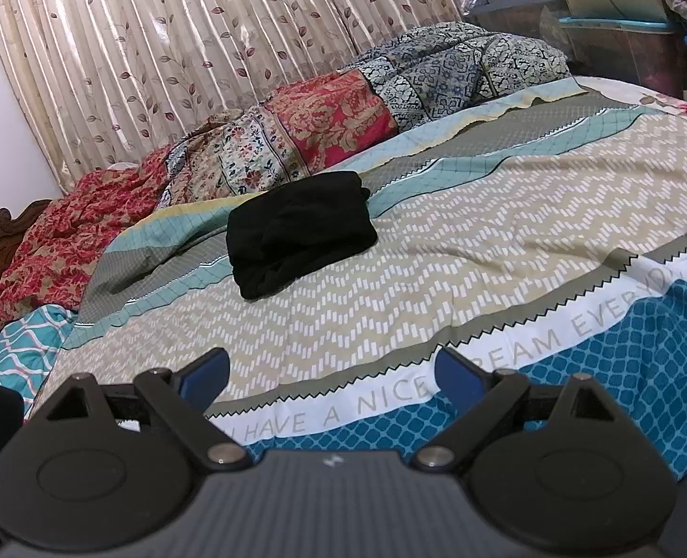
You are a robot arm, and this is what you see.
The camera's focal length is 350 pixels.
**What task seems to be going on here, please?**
The gripper may be about to handle or fold the black cloth, though it isn't touching it yet.

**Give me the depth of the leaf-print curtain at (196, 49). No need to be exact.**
1.03 metres

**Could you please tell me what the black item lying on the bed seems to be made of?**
Soft fabric

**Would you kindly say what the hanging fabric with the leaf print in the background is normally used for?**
It is a curtain, normally used to cover a window for privacy and to block light.

